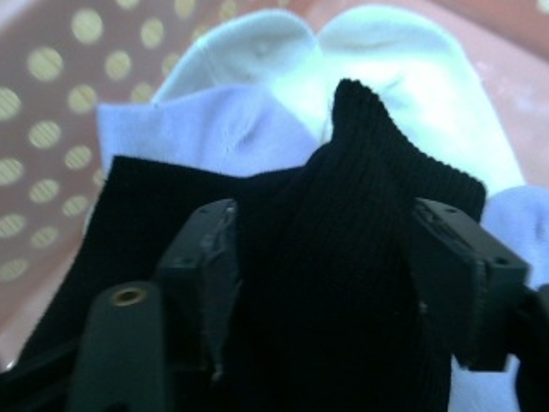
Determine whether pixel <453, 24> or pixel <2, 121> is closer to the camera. pixel <2, 121>
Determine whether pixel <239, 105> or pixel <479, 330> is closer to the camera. pixel <479, 330>
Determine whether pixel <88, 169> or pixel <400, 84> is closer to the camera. pixel <88, 169>
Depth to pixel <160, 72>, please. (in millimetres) approximately 131 mm
